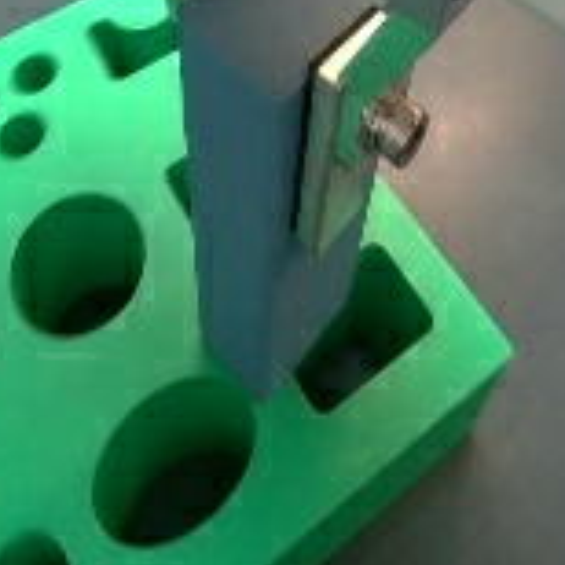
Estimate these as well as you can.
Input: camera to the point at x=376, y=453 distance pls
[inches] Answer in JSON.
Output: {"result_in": 7.4}
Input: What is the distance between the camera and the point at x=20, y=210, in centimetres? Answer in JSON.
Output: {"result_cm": 22.7}
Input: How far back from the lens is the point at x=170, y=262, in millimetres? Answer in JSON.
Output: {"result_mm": 219}
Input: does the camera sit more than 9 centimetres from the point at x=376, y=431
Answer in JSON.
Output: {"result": true}
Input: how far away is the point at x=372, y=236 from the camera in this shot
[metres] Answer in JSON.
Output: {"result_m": 0.228}
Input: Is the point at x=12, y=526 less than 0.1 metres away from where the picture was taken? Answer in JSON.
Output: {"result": false}
